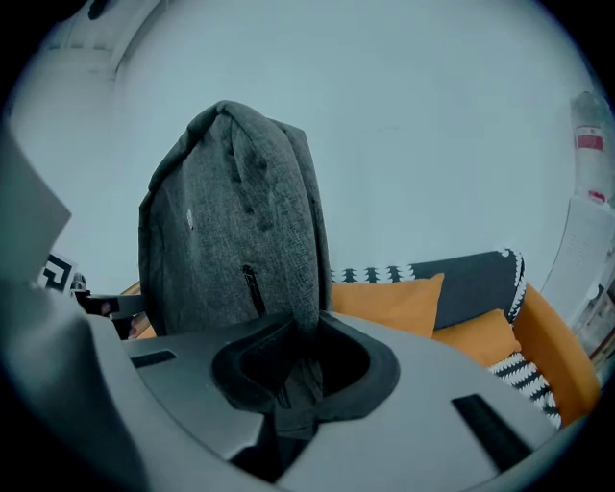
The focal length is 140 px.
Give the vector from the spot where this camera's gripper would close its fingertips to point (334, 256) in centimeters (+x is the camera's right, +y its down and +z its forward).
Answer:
(9.4, -1.1, 36.4)

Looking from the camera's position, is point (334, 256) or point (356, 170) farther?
point (334, 256)

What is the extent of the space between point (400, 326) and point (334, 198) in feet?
1.19

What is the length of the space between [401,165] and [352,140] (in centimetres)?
14.4

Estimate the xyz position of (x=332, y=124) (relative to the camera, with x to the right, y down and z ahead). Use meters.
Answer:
(0.064, -0.312, 0.316)

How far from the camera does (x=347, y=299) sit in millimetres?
342

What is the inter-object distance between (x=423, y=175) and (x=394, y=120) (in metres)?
0.16

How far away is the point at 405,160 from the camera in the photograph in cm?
30.6

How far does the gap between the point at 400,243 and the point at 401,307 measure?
7.67 inches

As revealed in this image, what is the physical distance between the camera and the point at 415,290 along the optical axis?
301mm

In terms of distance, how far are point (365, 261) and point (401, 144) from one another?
35.4 centimetres

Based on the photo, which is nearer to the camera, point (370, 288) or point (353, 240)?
point (370, 288)

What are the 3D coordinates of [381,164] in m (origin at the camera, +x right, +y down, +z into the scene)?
(0.189, -0.205, 0.329)

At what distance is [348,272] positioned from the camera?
0.46 meters

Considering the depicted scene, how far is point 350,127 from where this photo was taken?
0.31 meters

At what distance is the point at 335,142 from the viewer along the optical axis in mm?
335

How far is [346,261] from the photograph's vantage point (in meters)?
0.47

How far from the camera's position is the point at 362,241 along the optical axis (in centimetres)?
42.7

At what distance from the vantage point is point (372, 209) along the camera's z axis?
0.38 metres

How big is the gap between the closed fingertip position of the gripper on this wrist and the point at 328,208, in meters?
0.35

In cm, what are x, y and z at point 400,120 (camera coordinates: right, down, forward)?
(23.2, -31.1, 26.5)

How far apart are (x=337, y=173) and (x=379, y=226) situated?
0.624ft

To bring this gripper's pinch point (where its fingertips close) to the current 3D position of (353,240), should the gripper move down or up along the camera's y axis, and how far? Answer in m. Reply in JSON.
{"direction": "up", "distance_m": 0.061}
